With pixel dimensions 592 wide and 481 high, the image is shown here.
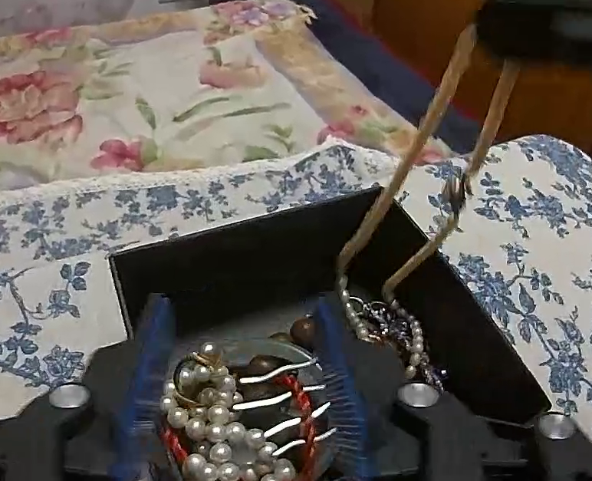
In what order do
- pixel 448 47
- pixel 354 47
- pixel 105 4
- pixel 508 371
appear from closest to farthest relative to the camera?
1. pixel 508 371
2. pixel 354 47
3. pixel 448 47
4. pixel 105 4

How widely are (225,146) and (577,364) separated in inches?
26.14

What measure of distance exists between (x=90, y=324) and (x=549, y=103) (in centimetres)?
141.8

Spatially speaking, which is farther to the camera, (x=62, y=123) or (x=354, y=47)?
(x=354, y=47)

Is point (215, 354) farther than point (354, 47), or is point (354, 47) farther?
point (354, 47)

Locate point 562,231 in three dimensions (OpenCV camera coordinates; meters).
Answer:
(0.193, -0.002, 0.303)

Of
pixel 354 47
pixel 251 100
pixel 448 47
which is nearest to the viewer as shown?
pixel 251 100

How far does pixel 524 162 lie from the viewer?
354 mm

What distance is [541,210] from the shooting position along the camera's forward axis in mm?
316

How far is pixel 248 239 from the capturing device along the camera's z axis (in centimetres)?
19.7

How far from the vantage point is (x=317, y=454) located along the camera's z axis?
0.16 metres

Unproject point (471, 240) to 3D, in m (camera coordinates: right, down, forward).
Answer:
(0.111, 0.002, 0.286)

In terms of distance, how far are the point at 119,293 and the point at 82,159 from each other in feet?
2.07

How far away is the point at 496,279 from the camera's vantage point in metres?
0.27

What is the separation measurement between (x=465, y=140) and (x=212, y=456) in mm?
855

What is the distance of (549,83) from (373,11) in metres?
0.84

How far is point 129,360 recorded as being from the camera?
3.63 inches

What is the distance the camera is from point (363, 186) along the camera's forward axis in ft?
2.09

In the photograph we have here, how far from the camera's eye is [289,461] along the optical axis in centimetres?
16.2

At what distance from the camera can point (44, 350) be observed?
0.649 feet

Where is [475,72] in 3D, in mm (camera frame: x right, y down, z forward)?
(621, -547, 1444)

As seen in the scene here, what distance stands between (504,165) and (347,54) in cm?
83.1
